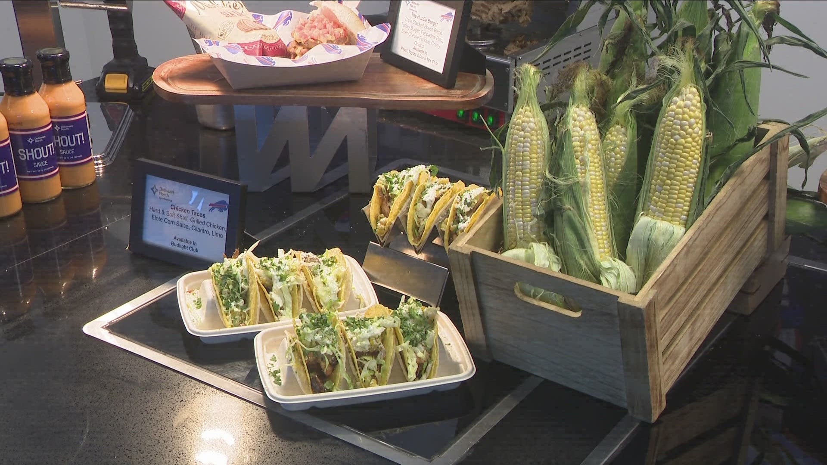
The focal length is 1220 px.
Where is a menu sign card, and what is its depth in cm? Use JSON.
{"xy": [184, 215], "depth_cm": 149.8}
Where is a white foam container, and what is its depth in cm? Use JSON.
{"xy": [393, 389], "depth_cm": 126.2}
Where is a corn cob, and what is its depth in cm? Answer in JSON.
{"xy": [671, 174], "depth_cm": 127.3}
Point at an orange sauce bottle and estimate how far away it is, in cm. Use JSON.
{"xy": [67, 118], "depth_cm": 165.0}
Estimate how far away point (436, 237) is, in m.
1.435
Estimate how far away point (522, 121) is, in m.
1.288
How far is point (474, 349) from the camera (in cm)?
134.0
